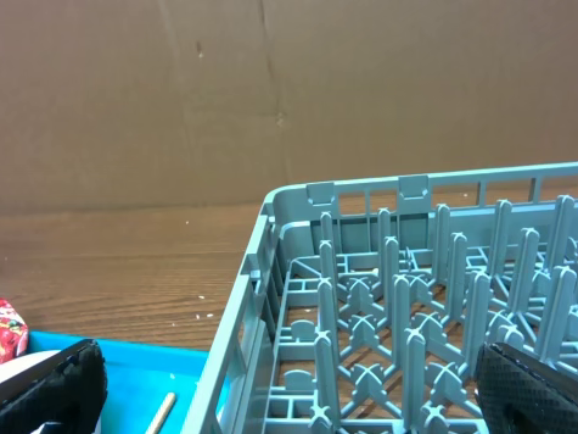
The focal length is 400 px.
Moving sideways at a steady speed, the teal tray at (x=152, y=371) would exit the picture slowest by heading which way, right or left?
right
To tow the teal tray at (x=152, y=371) toward the nearer side edge of the picture, do you pull it left?
yes
